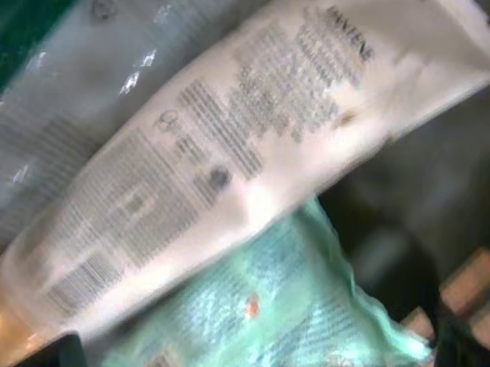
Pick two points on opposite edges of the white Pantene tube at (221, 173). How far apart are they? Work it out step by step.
True size ≈ 5.9 cm
Opposite edges: (165, 85), (258, 231)
Size in pixels = √((258 - 165)² + (231 - 85)²) = 173 px
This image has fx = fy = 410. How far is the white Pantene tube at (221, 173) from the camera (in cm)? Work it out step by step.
Depth = focal length × true size / size in pixels = 410 × 5.9 / 173 = 14.0 cm
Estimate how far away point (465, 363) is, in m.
0.08
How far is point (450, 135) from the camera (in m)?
0.16
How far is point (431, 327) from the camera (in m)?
0.17
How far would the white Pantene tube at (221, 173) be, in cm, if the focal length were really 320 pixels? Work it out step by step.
Depth = focal length × true size / size in pixels = 320 × 5.9 / 173 = 10.9 cm
